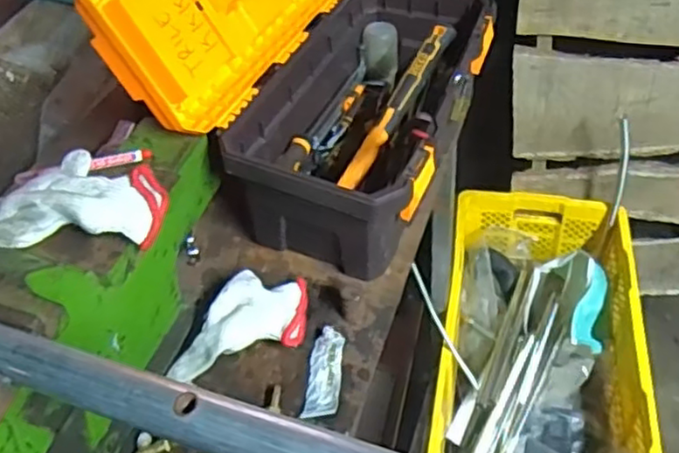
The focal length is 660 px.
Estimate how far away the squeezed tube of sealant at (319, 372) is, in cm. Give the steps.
Edges: (330, 325), (314, 418)
Actual size ≈ 9.3 cm
Size in the image = √((330 - 314)² + (418 - 325)²) = 94 px
Distance from the camera = focal length · actual size / size in the image = 660 · 9.3 / 94 = 65.3 cm
